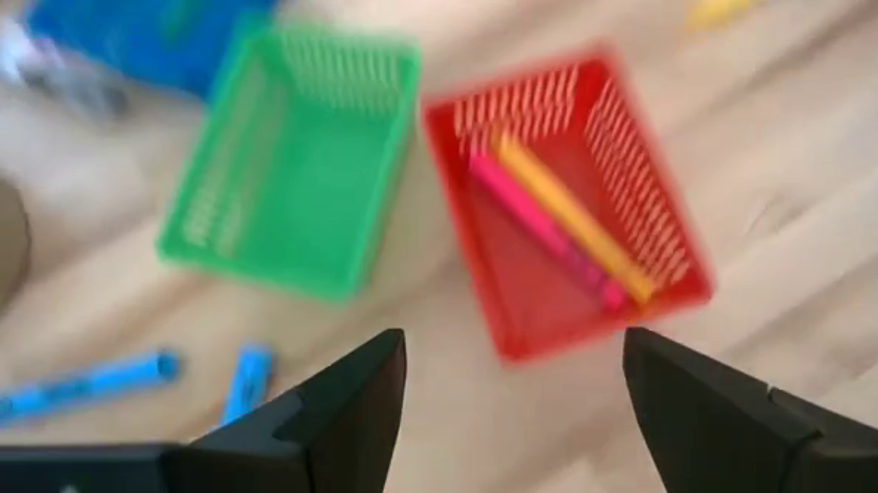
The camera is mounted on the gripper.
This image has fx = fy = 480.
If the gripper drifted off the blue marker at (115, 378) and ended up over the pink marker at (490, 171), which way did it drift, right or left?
Right.
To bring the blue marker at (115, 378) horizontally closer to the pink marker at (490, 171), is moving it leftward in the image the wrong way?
Yes.
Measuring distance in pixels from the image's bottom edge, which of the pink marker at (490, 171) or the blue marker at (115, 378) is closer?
The blue marker.
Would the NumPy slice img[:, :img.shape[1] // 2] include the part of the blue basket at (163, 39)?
Yes.
